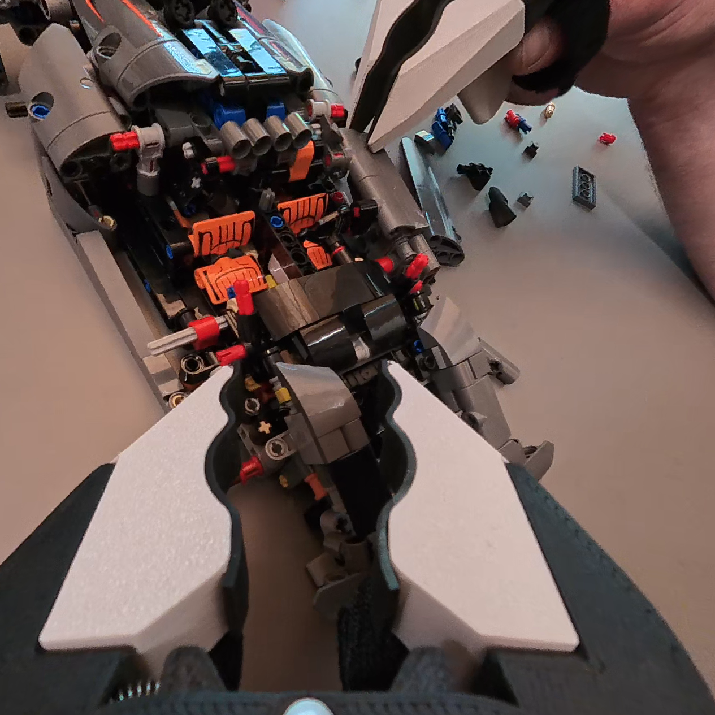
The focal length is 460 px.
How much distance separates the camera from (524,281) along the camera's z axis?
0.270 meters

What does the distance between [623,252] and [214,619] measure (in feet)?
1.111

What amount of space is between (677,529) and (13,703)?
0.271 m

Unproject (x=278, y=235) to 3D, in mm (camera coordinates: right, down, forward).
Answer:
(-29, -41, 162)

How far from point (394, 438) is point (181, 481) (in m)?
0.046

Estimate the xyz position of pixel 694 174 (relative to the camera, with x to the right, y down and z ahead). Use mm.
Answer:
(200, -106, 315)

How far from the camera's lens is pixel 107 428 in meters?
0.144

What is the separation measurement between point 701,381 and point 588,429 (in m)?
0.107

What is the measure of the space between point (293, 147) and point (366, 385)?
3.34 inches

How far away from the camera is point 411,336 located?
0.164 m

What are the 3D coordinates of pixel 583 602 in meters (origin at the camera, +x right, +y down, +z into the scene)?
(0.032, 0.036, 0.066)

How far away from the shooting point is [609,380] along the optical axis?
26.0 centimetres

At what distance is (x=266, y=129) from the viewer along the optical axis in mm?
154

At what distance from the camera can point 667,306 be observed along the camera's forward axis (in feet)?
1.038

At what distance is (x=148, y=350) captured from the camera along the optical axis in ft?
0.493

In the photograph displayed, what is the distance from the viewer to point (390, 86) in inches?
7.41

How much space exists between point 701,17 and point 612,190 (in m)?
0.115

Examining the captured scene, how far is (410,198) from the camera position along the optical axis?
0.630ft
